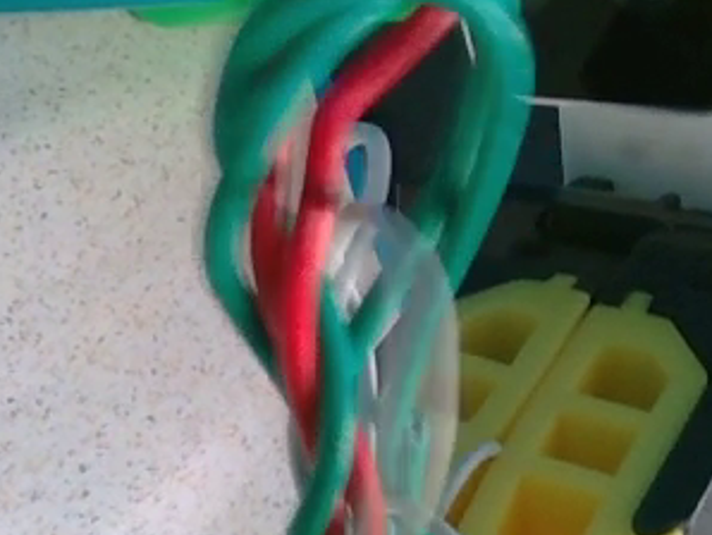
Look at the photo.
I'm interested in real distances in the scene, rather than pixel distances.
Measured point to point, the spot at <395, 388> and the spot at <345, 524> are 1.3cm apart.
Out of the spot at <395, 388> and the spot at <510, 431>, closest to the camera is the spot at <395, 388>.
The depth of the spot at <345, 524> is 8.1cm.
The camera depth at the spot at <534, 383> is 12.3cm.
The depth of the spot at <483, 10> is 7.3cm.
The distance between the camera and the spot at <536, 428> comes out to 11.7cm.
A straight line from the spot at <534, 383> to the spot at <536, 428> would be 0.7cm long.
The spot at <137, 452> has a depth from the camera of 40.7cm.
